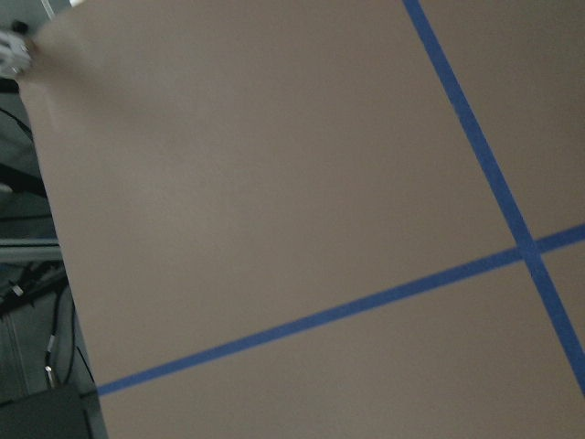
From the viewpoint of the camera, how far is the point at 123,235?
0.407m

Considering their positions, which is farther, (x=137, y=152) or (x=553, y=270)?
(x=137, y=152)

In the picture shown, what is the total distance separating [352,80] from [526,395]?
0.250 metres

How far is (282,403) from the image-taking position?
1.117ft

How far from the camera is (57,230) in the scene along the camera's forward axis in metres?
0.437

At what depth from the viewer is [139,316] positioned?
0.397m

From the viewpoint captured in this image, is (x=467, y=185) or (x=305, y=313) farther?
(x=305, y=313)

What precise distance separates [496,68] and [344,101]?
10.7 centimetres

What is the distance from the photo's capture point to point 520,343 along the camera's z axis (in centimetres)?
27.7

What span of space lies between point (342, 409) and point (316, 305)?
0.262 ft

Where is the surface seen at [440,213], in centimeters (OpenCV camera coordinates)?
(10.3, -0.6, 29.8)

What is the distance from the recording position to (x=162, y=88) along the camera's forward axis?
397 millimetres

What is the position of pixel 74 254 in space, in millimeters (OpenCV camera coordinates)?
(-221, 33, 429)

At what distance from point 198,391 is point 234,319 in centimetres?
7.4

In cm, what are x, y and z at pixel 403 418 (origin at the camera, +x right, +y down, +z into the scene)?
(7.9, 14.1, 30.5)

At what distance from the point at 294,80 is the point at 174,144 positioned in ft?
0.416

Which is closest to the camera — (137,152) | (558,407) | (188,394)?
(558,407)

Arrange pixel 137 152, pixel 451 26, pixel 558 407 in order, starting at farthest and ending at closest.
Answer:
1. pixel 137 152
2. pixel 451 26
3. pixel 558 407

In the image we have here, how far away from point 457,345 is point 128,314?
29.0 cm

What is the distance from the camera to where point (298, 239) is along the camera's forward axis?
13.35 inches

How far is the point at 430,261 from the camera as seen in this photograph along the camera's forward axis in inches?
11.81

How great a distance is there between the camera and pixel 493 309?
284 mm

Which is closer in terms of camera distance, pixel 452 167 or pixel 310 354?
pixel 452 167
